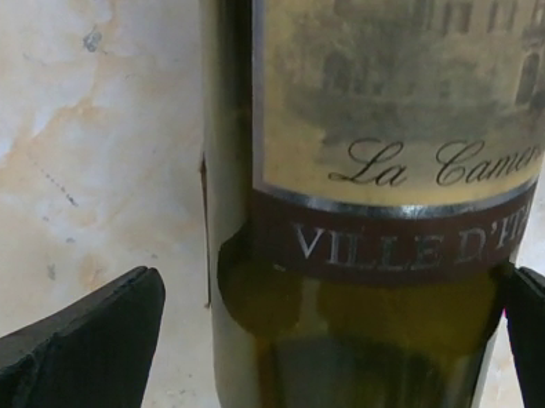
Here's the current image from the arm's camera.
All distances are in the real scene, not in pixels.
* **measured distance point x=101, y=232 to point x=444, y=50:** 7 inches
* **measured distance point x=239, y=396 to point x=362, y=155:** 3 inches
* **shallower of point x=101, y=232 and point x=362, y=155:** point x=362, y=155
